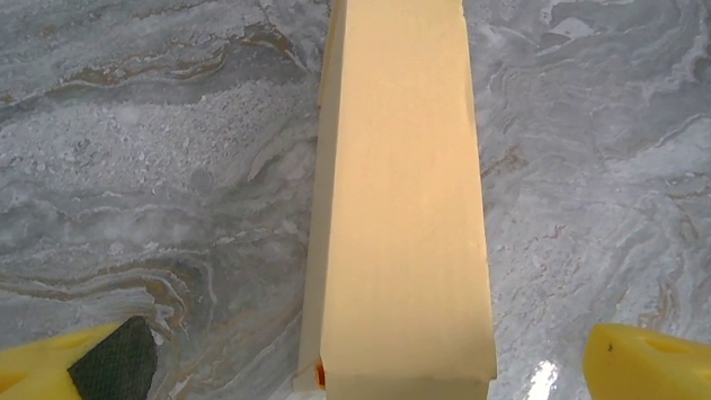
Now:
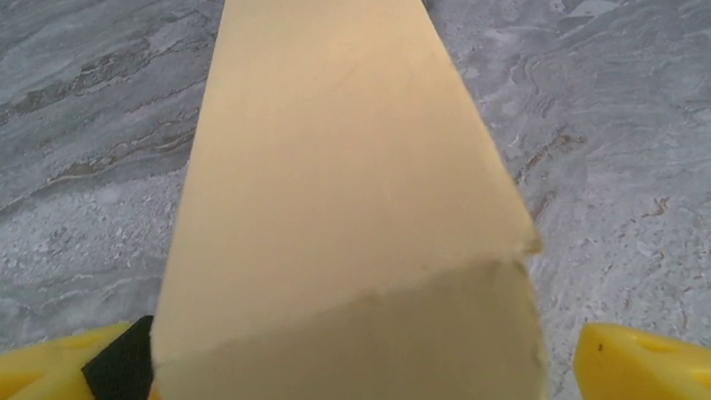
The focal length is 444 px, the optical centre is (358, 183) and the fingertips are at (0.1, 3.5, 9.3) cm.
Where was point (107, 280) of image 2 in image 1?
[136, 202]
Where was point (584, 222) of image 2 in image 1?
[505, 232]
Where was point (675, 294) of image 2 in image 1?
[543, 297]
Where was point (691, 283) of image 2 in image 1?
[555, 291]
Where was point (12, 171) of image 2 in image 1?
[18, 59]
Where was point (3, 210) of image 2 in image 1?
[18, 104]
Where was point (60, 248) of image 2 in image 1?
[86, 161]
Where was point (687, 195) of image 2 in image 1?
[576, 227]
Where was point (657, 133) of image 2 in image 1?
[576, 171]
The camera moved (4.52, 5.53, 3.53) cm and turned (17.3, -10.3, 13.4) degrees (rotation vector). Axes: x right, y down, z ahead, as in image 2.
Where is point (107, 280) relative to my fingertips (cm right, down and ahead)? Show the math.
Same point in image 1: (136, 202)
Lens distortion: small
Corrected for the turn = (136, 202) rotated by (-17.3, 10.3, -13.4) degrees = (242, 379)
Shift in x = 242 - 107 = 135 px
Pixels from centre = 242 - 358 = -116 px
Depth = (focal length * move right - pixels from centre * move ahead) / shift = (444 * 4.52 - (-116) * 3.53) / 135 = (2006.88 - (-409.48)) / 135 = 2416.36 / 135 = 17.9 cm
Right of the camera = (x - centre x) * depth / focal length = (107 - 358) * 17.9 / 444 = -10.1 cm
Down from the camera = (y - centre y) * depth / focal length = (280 - 183) * 17.9 / 444 = 3.9 cm
Offset = (right, down, depth) - fingertips = (-10.1, 3.9, 17.9) - (0.1, 3.5, 9.3) = (-10.2, 0.4, 8.6) cm
Between the fingers? no
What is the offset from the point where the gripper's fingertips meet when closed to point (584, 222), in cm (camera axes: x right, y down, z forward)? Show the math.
Same point in image 1: (505, 232)
Lens distortion: small
Corrected for the turn = (505, 232) rotated by (-17.3, 10.3, -13.4) degrees = (642, 333)
Shift in y = 333 - 222 = 111 px
Pixels from centre = 333 - 183 = 150 px
Depth = (focal length * move down - pixels from centre * move ahead) / shift = (444 * 5.53 - 150 * 3.53) / 111 = (2455.32 - 529.5) / 111 = 1925.82 / 111 = 17.3 cm
Right of the camera = (x - centre x) * depth / focal length = (584 - 358) * 17.3 / 444 = 8.8 cm
Down from the camera = (y - centre y) * depth / focal length = (222 - 183) * 17.3 / 444 = 1.5 cm
Offset = (right, down, depth) - fingertips = (8.8, 1.5, 17.3) - (0.1, 3.5, 9.3) = (8.7, -2.0, 8.0) cm
Between the fingers? no
